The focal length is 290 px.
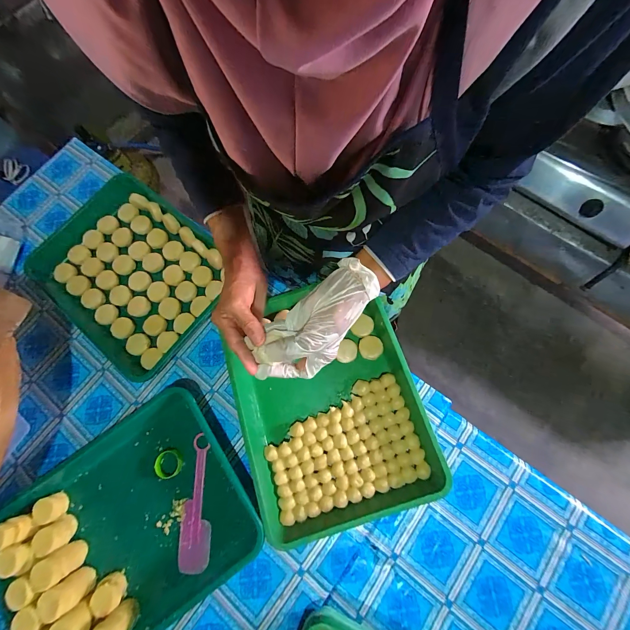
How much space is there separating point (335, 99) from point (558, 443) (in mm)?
1376

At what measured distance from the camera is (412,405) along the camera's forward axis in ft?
1.52

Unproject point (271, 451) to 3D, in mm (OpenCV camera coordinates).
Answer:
(-68, 215, 451)

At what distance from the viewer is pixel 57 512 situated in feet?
1.49

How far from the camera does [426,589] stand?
17.22 inches

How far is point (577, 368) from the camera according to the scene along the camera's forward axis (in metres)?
1.14

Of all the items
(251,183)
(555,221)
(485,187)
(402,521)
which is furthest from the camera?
(555,221)

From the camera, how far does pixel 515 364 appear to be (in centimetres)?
116.0

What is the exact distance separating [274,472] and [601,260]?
1.04 meters

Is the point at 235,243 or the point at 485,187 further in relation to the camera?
the point at 235,243

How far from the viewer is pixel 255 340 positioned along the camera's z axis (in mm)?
361

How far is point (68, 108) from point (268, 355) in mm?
1603

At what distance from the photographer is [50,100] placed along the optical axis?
1165mm

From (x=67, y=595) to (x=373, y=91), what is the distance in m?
0.68

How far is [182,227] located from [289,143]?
43.2 cm

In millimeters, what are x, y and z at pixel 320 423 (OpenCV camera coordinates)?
(10, 176, 466)

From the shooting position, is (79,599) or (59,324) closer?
(79,599)

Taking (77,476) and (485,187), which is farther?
(77,476)

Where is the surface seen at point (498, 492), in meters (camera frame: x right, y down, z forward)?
(0.295, 0.285, 0.460)

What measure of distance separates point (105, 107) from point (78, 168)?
102.9 centimetres

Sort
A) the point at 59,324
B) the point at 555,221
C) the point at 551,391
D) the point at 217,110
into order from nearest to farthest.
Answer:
the point at 217,110
the point at 59,324
the point at 555,221
the point at 551,391

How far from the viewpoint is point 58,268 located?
562 millimetres

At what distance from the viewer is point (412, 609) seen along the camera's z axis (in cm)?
43.1
